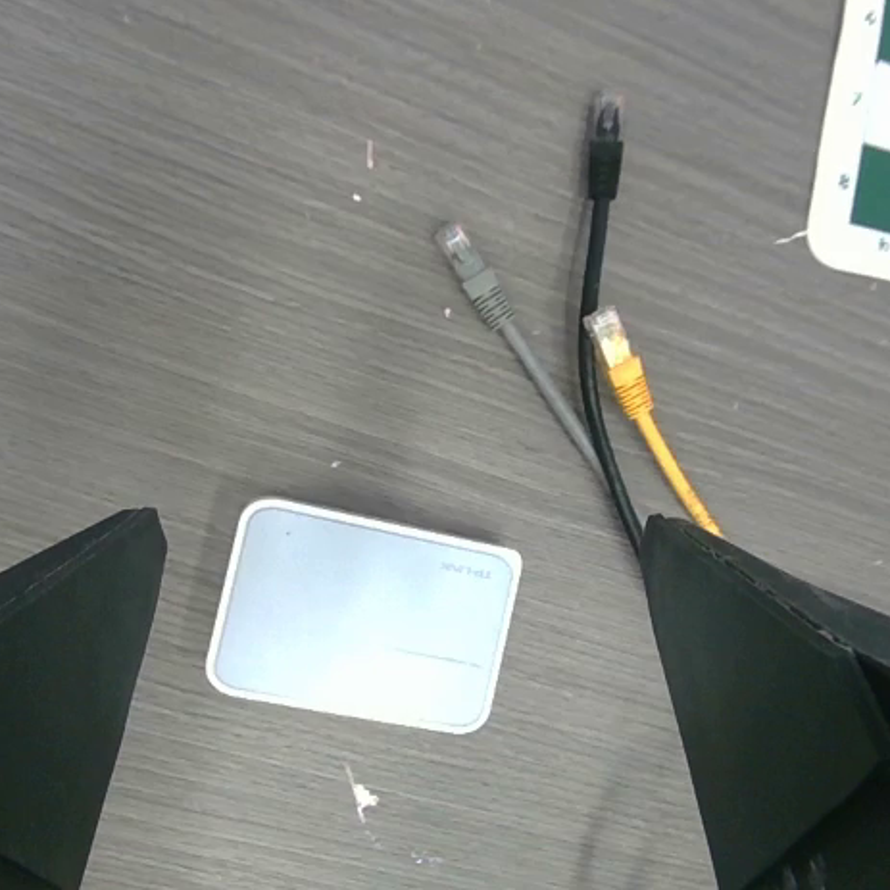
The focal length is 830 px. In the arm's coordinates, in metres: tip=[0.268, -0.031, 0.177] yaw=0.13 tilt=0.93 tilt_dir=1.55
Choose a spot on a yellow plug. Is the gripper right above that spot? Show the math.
Yellow plug: at (621, 362)
Where the gripper would land: (321, 501)
Offset right in the picture ≈ 0.115 m
Offset up in the picture ≈ 0.052 m
Picture right, in the arm's axes = (cos(yaw), sin(yaw)) = (cos(0.13), sin(0.13)) = (0.992, 0.130)
Picture up, in the arm's axes = (-sin(yaw), cos(yaw)) = (-0.130, 0.992)
Move = offset right · picture right + offset up · picture up = 0.115 · (0.992, 0.130) + 0.052 · (-0.130, 0.992) = (0.107, 0.067) m
Goal = tip + move = (0.268, -0.031) + (0.107, 0.067) = (0.375, 0.036) m
Length of the move = √(0.107² + 0.067²) = 0.126 m
Lined up (within 0.02 m)? 0.126 ≥ 0.02, so no
